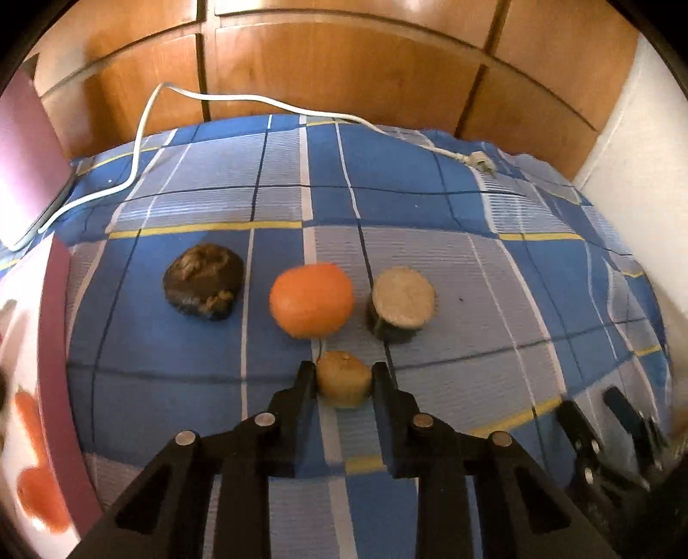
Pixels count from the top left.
**Question:** depth from camera for the blue checked cloth at (473, 275)
1: 11.7 cm 2: 17.8 cm
**Answer:** 2

**Question:** depth from camera for pixel (339, 75)
1: 9.5 cm 2: 40.4 cm 3: 15.4 cm 4: 24.9 cm
**Answer:** 4

**Question:** depth from camera for pixel (240, 441)
1: 11.6 cm 2: 1.9 cm 3: 6.4 cm 4: 3.5 cm
**Answer:** 3

**Question:** depth from camera for pixel (232, 442)
1: 13.3 cm 2: 6.3 cm
**Answer:** 2

**Question:** depth from camera for the dark wrinkled fruit at (203, 281)
1: 12.0 cm 2: 8.1 cm
**Answer:** 1

**Question:** depth from camera for pixel (379, 468)
1: 22.6 cm 2: 10.4 cm
**Answer:** 2

**Question:** Can you see whether pixel (344, 338) or pixel (256, 176) is farther from the camera?
1: pixel (256, 176) 2: pixel (344, 338)
**Answer:** 1

